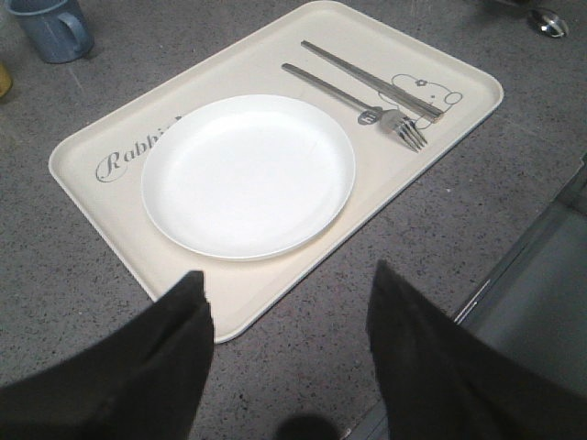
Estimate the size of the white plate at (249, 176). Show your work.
Actual size ~ 18.2 cm
Edge pixels: (142, 176), (354, 176)
Apparent size = 354 - 142 = 212 px
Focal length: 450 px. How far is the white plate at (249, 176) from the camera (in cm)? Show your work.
Depth = focal length * actual size / apparent size = 450 * 18.2 / 212 = 38.6 cm
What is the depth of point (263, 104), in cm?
44.3
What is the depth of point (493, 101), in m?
0.437
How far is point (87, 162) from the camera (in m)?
0.428
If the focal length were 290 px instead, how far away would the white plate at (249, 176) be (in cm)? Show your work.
Depth = focal length * actual size / apparent size = 290 * 18.2 / 212 = 24.9 cm
